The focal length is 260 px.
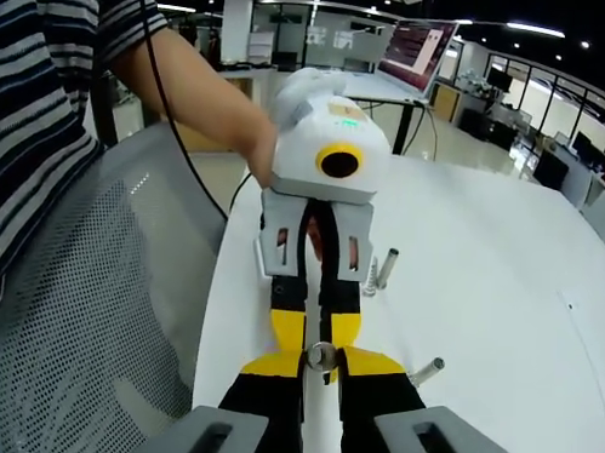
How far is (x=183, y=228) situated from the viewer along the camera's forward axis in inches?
11.41

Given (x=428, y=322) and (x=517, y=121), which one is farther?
(x=517, y=121)

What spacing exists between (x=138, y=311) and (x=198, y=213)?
0.157 metres

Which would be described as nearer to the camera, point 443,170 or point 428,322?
point 428,322

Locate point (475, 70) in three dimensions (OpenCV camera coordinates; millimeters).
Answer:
(3878, -3647, 4073)

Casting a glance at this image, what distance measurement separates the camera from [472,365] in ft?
0.685

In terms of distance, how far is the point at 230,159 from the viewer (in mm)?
2327

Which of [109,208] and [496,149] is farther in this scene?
[496,149]

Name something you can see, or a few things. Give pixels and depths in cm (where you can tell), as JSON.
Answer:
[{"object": "thin metal pin", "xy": [321, 355], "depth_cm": 11.7}, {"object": "mesh chair", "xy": [86, 316]}]

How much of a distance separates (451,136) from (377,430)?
15.490 feet

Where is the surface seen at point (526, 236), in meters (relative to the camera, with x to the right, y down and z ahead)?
(0.486, 0.015, 0.402)

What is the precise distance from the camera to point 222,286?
0.282m

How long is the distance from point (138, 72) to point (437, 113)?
5.455 meters

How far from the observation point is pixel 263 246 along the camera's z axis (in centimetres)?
16.8

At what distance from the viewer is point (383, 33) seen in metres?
4.181

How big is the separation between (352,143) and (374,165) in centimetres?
2.1

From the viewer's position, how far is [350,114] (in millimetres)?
140

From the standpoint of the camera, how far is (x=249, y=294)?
0.276 metres
